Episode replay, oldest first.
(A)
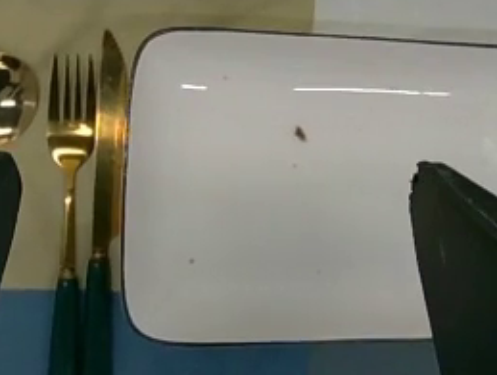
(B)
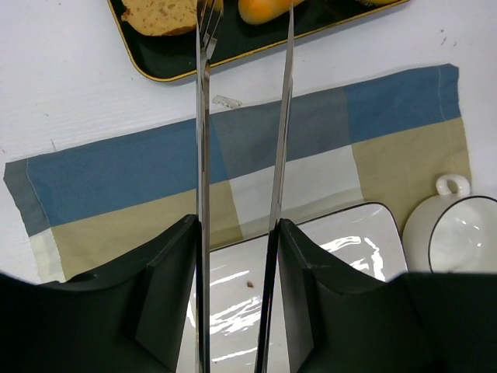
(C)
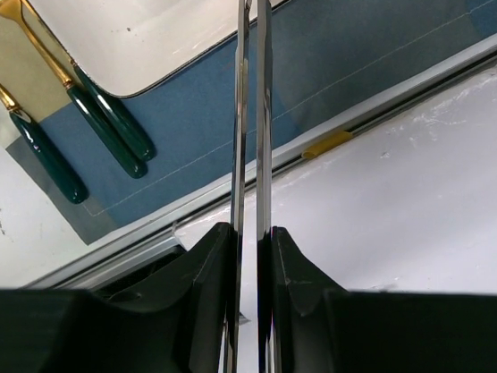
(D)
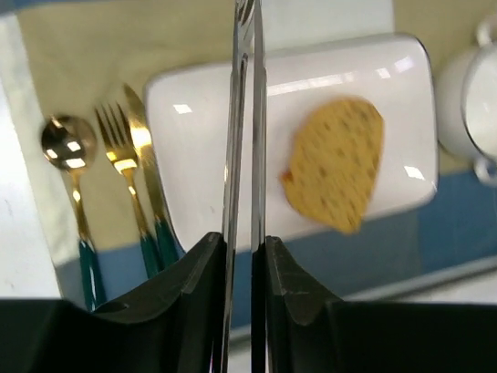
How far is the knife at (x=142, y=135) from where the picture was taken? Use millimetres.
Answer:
I'd estimate 298 millimeters.
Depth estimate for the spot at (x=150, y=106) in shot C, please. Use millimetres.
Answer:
Depth: 264 millimeters.
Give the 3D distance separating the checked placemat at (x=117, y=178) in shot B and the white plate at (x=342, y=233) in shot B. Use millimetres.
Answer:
228 millimeters
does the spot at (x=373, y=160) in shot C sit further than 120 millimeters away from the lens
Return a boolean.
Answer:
True
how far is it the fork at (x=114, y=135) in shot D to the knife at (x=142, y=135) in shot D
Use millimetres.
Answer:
22 millimeters
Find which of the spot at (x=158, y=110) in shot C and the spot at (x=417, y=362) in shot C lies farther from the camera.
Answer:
The spot at (x=158, y=110) in shot C is deeper.
